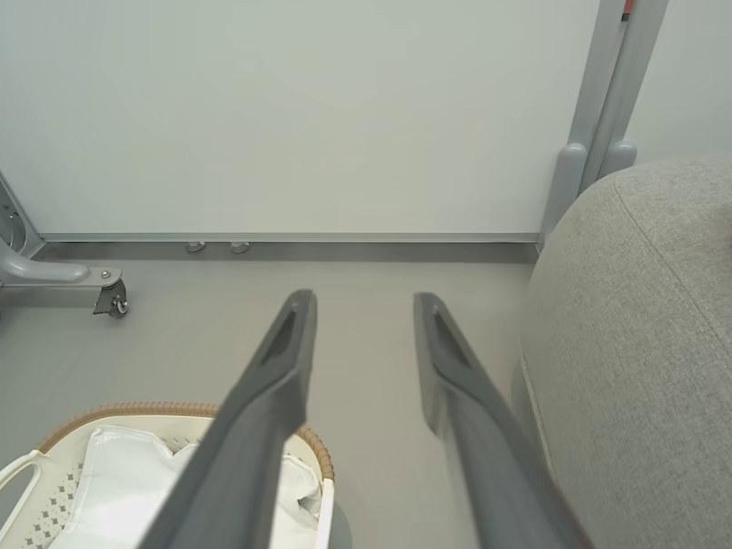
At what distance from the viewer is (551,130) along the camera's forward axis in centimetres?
66.7

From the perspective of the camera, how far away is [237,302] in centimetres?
80.6

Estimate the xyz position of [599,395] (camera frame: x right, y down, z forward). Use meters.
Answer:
(0.166, 0.086, 0.317)

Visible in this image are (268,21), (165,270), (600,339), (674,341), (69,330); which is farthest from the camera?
(165,270)

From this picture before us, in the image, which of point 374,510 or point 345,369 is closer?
point 374,510

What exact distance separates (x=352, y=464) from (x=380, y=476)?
0.039 m

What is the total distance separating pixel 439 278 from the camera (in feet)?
2.721

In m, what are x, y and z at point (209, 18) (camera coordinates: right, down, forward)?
(-0.211, -0.346, 0.609)

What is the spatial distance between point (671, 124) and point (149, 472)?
0.814 metres

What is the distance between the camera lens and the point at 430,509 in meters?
0.502

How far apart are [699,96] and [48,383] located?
1049mm

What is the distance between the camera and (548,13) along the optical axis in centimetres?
57.6

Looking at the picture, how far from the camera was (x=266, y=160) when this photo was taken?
0.736 m

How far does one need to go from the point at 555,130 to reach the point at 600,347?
1.445 ft

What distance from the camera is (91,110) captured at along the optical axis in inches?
27.71

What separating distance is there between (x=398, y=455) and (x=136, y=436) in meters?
0.310

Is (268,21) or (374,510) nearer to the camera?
(374,510)

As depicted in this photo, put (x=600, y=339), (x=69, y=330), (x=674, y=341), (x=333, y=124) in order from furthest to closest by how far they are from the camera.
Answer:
(x=69, y=330) → (x=333, y=124) → (x=600, y=339) → (x=674, y=341)

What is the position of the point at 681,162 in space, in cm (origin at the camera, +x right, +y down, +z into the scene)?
(27.1, -9.7, 39.5)

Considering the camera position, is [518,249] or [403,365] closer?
[403,365]

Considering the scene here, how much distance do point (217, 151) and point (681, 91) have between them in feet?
2.227

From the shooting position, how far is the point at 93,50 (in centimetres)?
64.5

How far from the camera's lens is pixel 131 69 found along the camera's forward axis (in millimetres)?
661
